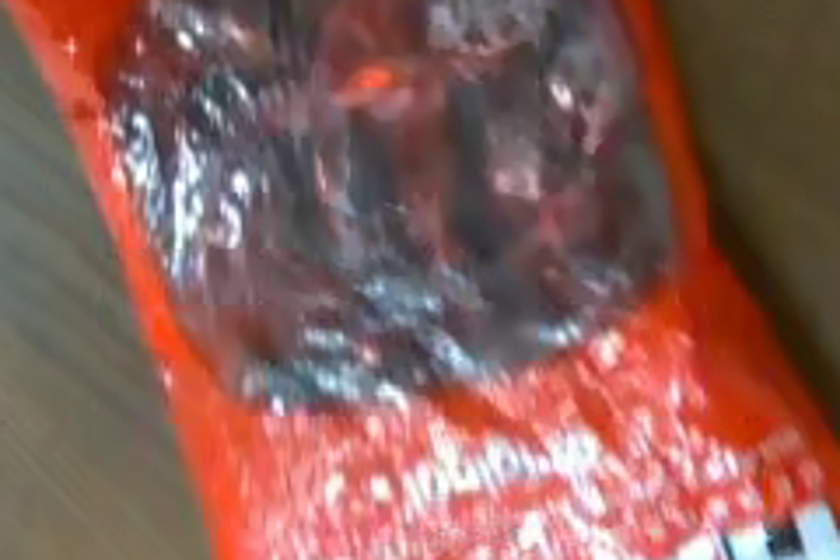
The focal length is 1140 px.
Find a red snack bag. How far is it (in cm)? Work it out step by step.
Pixel: (554, 551)
Edge pixels: (170, 387), (706, 215)
Apparent span = sqrt((706 - 170)**2 + (387 - 215)**2) = 563 px
True span ~ 8.9 cm
Distance = focal length * true span / apparent span = 1140 * 8.9 / 563 = 18.0 cm
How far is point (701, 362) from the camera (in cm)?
16.6
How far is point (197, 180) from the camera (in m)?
0.176
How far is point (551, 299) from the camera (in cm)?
16.7
